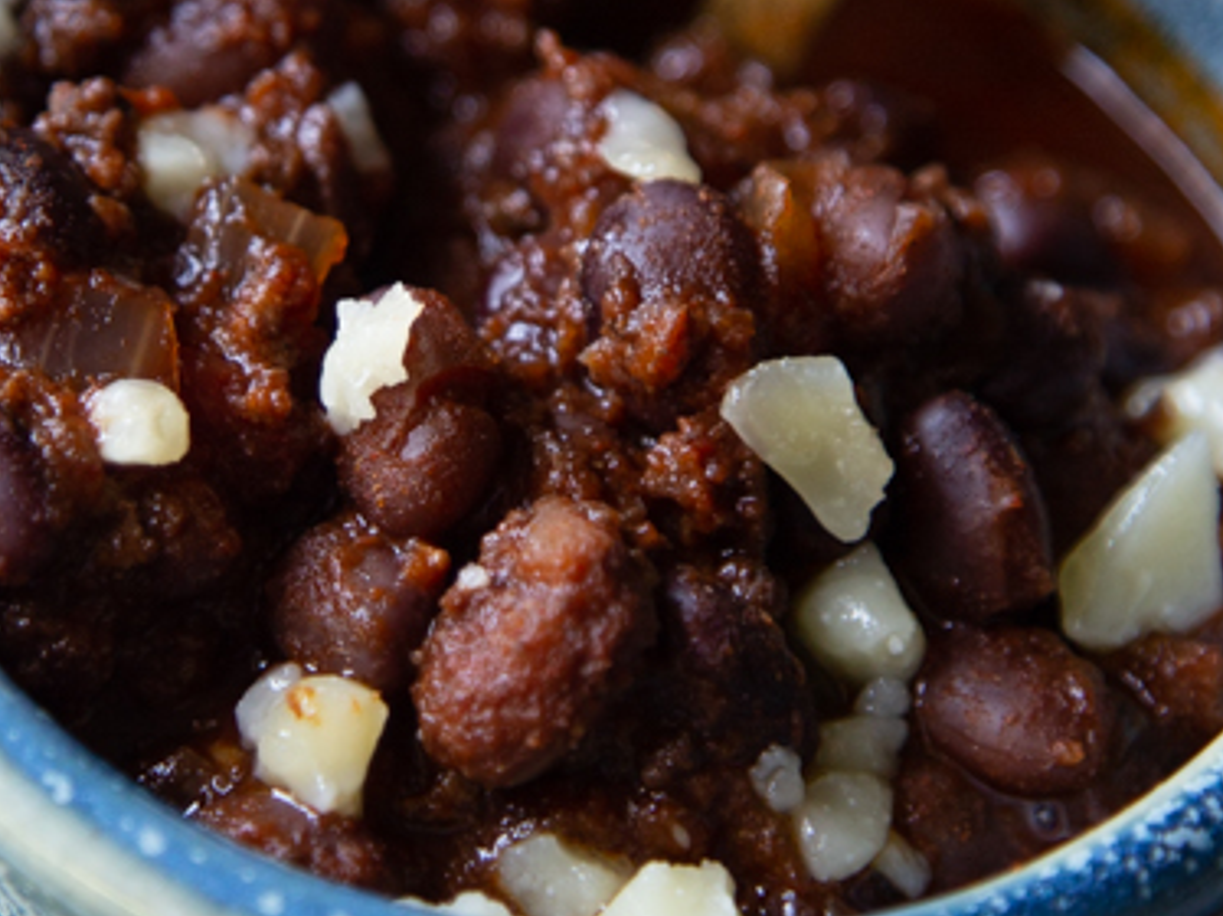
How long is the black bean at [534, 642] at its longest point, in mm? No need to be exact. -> I'd guess 14 millimeters.
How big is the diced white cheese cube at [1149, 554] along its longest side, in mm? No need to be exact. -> Around 11 millimeters, longest side.
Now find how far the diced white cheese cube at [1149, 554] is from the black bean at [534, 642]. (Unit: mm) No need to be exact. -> My estimate is 34 millimeters.
